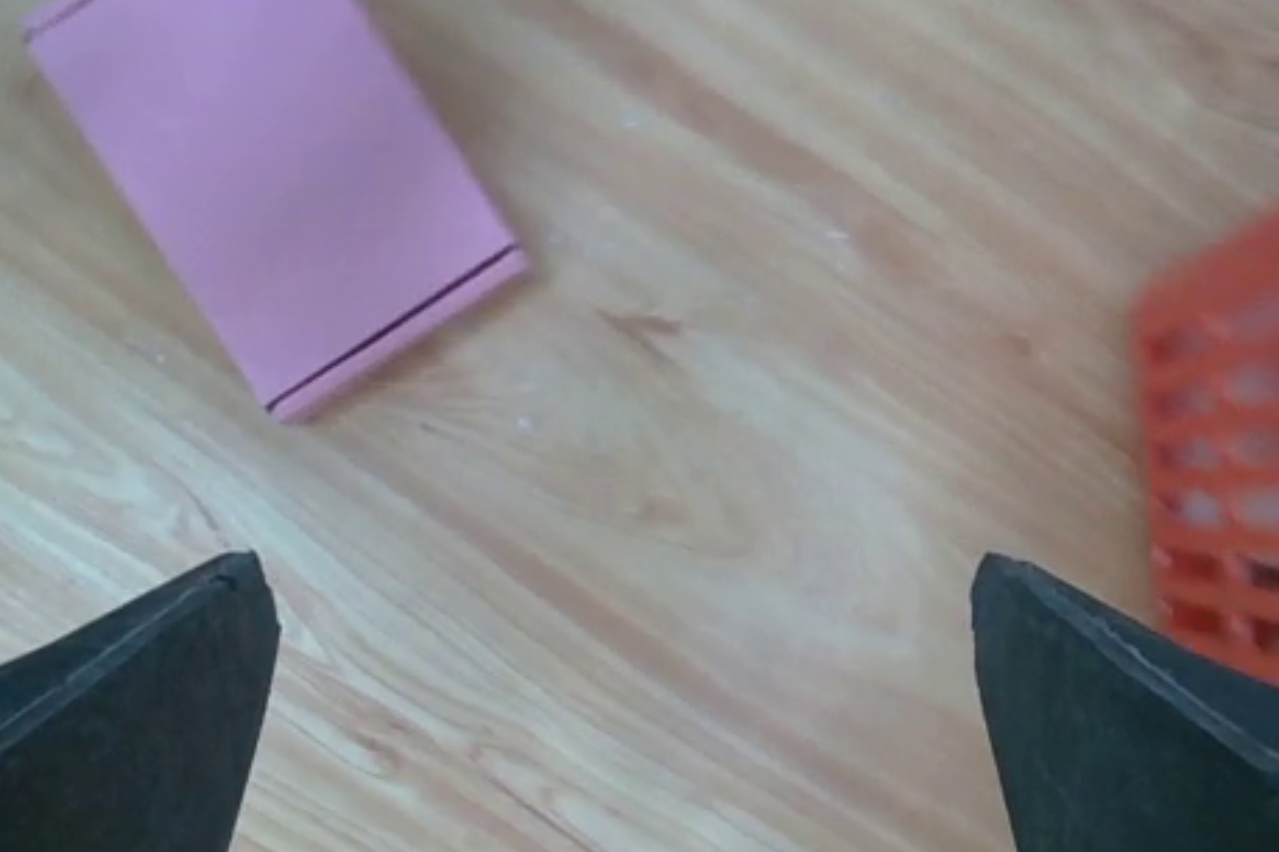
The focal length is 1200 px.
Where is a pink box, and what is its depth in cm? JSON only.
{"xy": [286, 166], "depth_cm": 32.6}
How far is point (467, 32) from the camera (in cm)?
34.8
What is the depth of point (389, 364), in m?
0.347
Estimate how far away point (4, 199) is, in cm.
34.4
